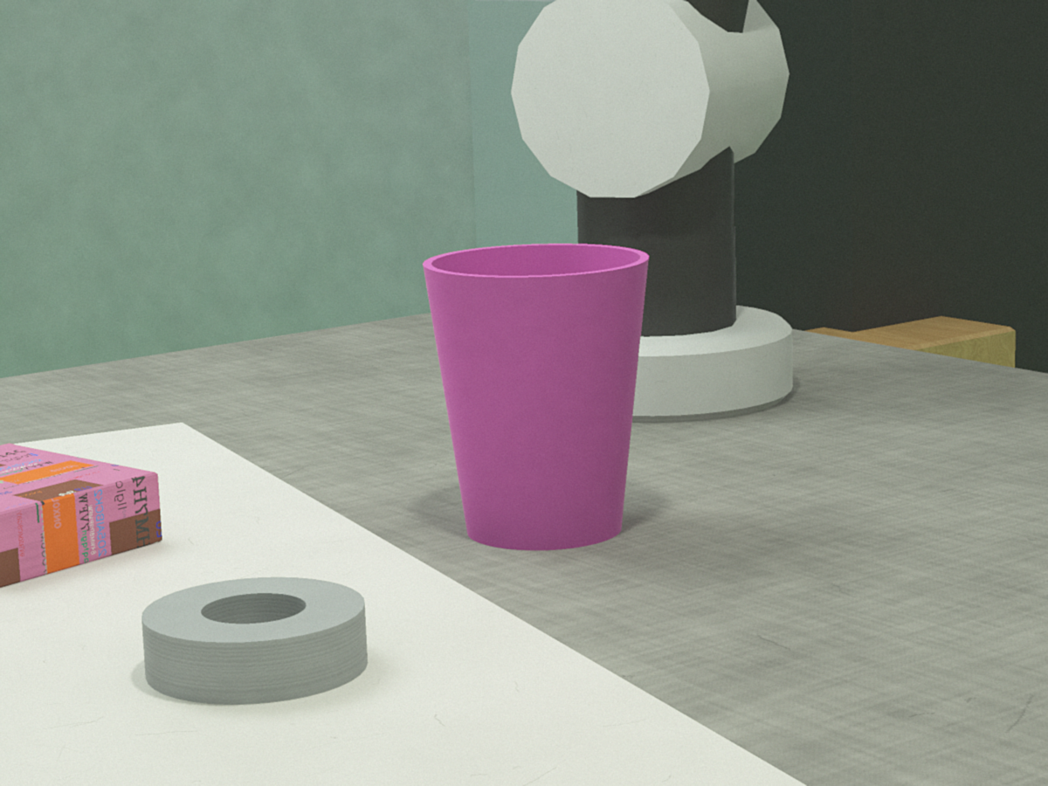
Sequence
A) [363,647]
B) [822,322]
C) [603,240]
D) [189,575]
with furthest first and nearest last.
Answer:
[822,322], [603,240], [189,575], [363,647]

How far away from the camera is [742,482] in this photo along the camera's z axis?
0.92 m

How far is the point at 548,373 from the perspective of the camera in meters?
0.81

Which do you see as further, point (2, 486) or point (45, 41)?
point (45, 41)

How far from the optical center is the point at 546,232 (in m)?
2.62

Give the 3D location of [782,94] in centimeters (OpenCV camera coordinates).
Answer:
(12.1, -14.0, 108.2)

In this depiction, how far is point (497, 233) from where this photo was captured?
8.844ft

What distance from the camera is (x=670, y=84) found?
99.9 centimetres

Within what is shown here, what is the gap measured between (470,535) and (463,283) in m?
0.10

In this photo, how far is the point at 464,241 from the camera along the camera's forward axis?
3246mm

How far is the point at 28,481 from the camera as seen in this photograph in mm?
841

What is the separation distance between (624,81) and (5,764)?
483mm

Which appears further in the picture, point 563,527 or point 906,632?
point 563,527

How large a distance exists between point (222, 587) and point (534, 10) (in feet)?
6.29

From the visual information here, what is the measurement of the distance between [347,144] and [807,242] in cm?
101.1

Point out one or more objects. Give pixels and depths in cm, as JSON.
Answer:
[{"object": "cup", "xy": [540, 386], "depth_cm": 80.8}]

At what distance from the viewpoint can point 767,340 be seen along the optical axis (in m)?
1.04

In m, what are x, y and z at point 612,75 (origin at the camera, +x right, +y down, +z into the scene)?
(0.039, -0.139, 1.010)
